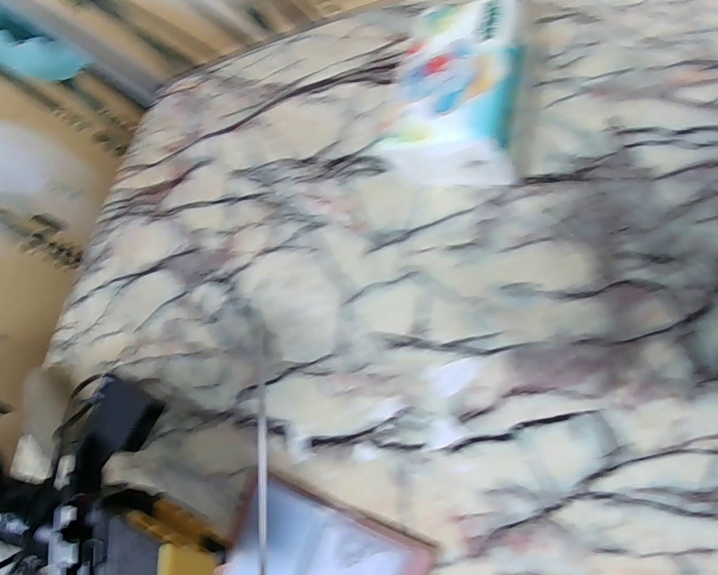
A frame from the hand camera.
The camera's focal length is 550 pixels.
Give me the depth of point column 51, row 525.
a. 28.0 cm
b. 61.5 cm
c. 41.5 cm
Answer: a. 28.0 cm
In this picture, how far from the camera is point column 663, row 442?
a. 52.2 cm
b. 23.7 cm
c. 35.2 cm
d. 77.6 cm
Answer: b. 23.7 cm
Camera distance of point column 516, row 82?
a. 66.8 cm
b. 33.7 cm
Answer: b. 33.7 cm
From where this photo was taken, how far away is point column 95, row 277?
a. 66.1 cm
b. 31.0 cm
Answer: a. 66.1 cm
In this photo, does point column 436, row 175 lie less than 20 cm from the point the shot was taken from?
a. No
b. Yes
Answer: a. No
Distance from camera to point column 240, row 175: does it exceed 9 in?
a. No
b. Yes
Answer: b. Yes
